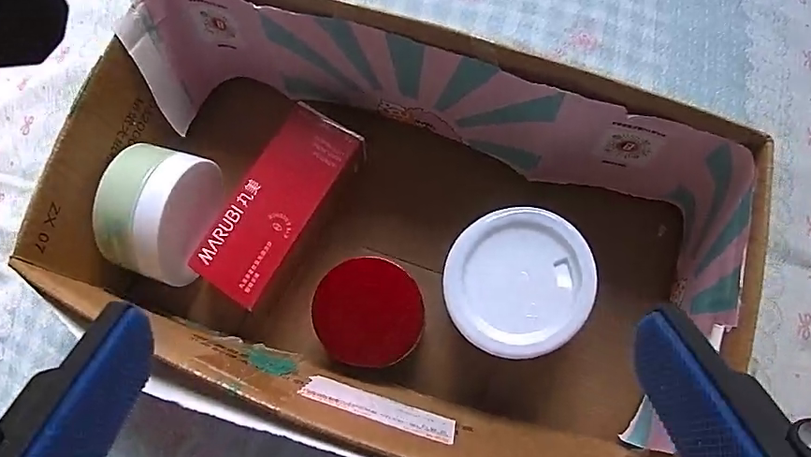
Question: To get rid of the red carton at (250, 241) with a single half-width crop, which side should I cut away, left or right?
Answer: Left.

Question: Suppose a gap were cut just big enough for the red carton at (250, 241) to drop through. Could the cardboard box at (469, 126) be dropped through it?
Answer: No.

